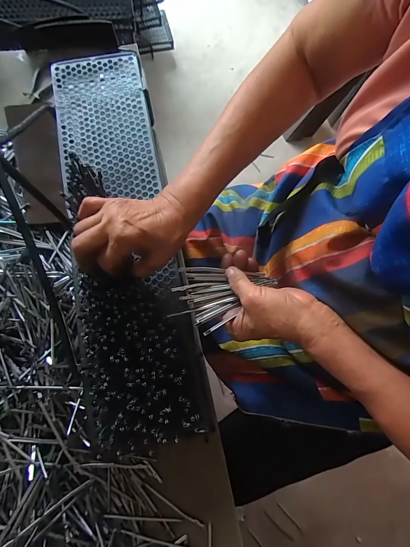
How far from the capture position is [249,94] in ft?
1.034

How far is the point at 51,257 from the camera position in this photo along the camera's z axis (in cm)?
46.2

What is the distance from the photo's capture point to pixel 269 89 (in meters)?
0.309

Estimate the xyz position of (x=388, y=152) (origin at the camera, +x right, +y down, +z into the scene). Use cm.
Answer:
(13.4, -8.7, 21.4)

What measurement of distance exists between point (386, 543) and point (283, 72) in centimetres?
115.9

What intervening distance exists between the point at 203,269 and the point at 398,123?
0.720 feet

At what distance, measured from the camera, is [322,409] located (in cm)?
40.8

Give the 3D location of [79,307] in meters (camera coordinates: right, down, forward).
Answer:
(-0.167, 0.046, 0.376)

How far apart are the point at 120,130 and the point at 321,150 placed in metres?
0.319

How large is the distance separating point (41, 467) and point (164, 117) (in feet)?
3.838

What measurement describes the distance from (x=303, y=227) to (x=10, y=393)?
427 mm

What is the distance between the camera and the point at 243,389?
0.488 m

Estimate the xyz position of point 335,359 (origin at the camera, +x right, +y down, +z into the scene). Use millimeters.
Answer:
(124, 82, 270)

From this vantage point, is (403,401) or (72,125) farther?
(72,125)

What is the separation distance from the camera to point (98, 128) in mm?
463

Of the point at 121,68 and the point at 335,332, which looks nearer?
the point at 335,332

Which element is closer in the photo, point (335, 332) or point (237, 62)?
point (335, 332)

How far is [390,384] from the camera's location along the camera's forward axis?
25.7 cm

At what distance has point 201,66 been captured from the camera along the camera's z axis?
51.20 inches

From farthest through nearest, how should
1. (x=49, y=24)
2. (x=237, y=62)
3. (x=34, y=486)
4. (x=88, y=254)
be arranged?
(x=237, y=62) > (x=49, y=24) > (x=34, y=486) > (x=88, y=254)

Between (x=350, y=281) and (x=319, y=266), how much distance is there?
0.112ft

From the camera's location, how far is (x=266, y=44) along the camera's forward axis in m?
1.345

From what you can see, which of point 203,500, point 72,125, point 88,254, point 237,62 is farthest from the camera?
point 237,62
